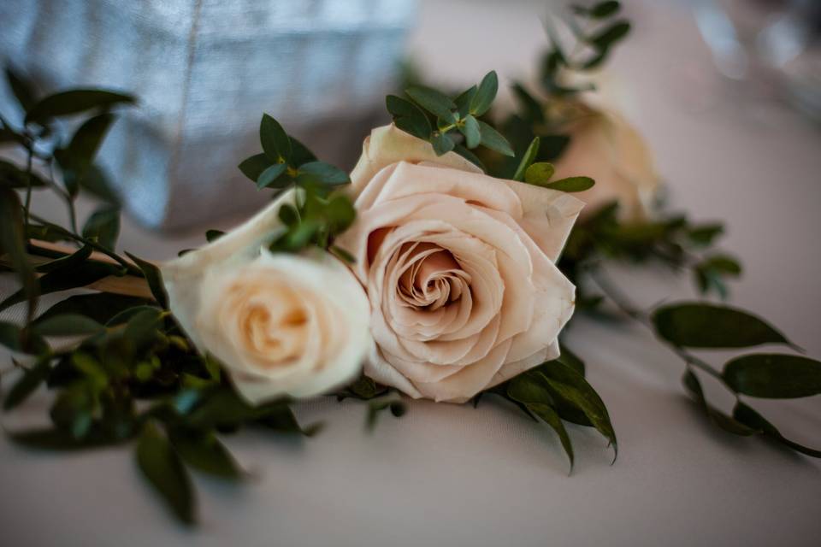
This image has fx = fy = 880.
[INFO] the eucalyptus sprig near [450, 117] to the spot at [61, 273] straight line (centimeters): 12.3
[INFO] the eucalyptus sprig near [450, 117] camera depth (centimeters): 26.2
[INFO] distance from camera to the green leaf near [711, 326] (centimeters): 31.2
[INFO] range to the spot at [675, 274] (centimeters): 42.5
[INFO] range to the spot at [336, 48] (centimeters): 36.0
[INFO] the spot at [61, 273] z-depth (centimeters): 25.6
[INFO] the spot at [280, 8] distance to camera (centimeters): 32.3
